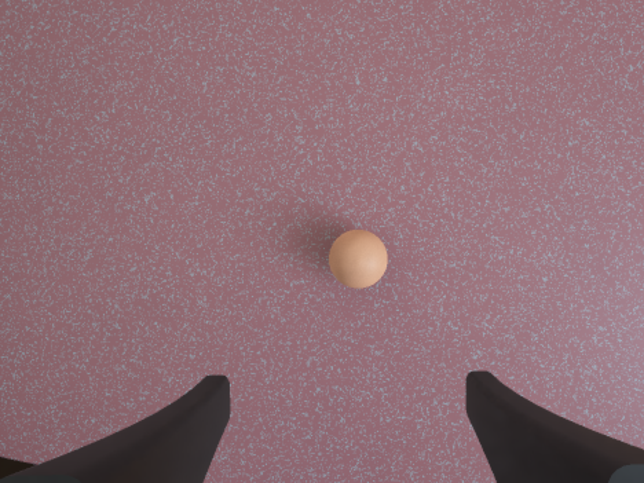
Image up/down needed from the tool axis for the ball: up
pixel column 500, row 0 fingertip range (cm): 31.9
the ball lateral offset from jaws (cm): right by 0.7
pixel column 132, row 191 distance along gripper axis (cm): 23.1
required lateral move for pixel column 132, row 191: left
